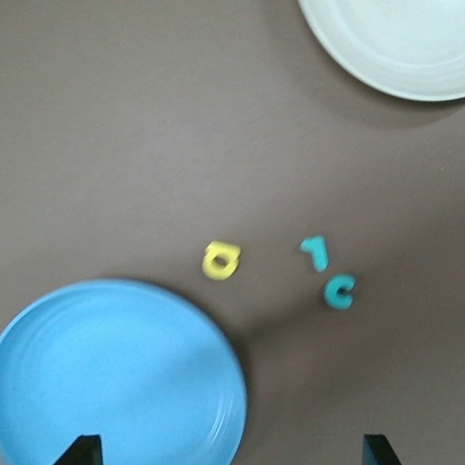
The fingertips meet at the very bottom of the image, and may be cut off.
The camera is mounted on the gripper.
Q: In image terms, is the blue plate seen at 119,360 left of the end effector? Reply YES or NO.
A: YES
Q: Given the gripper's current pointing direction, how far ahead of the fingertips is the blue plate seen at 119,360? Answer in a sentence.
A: The gripper's remaining advance to be level with the blue plate seen at 119,360 is 180 millimetres.
